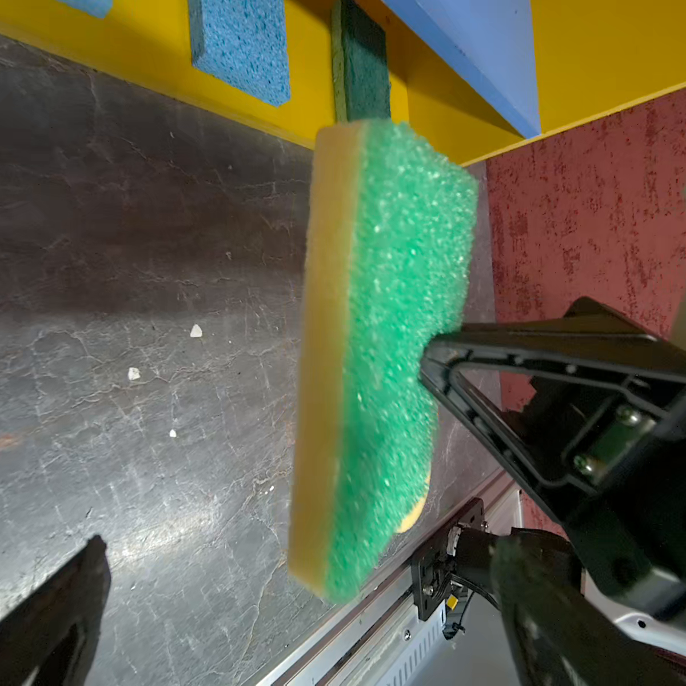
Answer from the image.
Query: Project the fingertip-to-board sponge seen at x=391, y=198 vector onto the approach axis: how long is it?
Options: 5 centimeters | 3 centimeters
Result: 3 centimeters
Query: How much should the claw move across and up or down to aim at the board sponge seen at x=391, y=198?
Options: right: 2 centimeters; down: 7 centimeters | right: 2 centimeters; up: 7 centimeters | left: 2 centimeters; up: 7 centimeters | left: 2 centimeters; down: 7 centimeters
Result: right: 2 centimeters; up: 7 centimeters
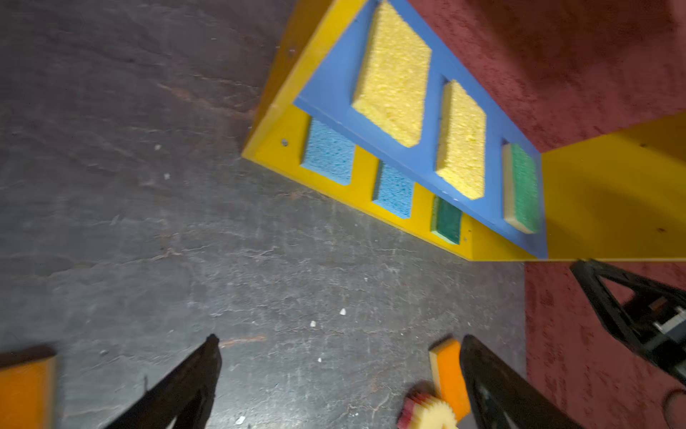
Query: Project the fingertip-to-board sponge seen at x=394, y=70 vector onto the approach axis: how long is it?
Options: 20 centimeters | 47 centimeters | 31 centimeters | 71 centimeters
Result: 20 centimeters
Query: How much should the claw move across and up or down to aim at the board sponge seen at x=394, y=70?
Options: right: 6 centimeters; up: 10 centimeters | left: 6 centimeters; up: 10 centimeters | left: 6 centimeters; down: 10 centimeters | right: 6 centimeters; down: 10 centimeters
Result: right: 6 centimeters; up: 10 centimeters
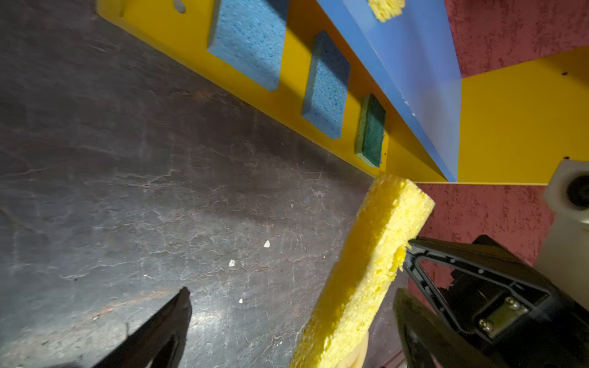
Query: Project the fingertip-to-board sponge seen at x=326, y=92 vector onto the approach axis: how long is it?
Options: 25 centimeters | 18 centimeters
Result: 25 centimeters
Query: How much should the claw move across and up or down to aim at the board sponge seen at x=326, y=92?
Options: left: 5 centimeters; down: 6 centimeters | right: 5 centimeters; down: 6 centimeters | right: 5 centimeters; up: 6 centimeters | left: 5 centimeters; up: 6 centimeters
Result: right: 5 centimeters; up: 6 centimeters
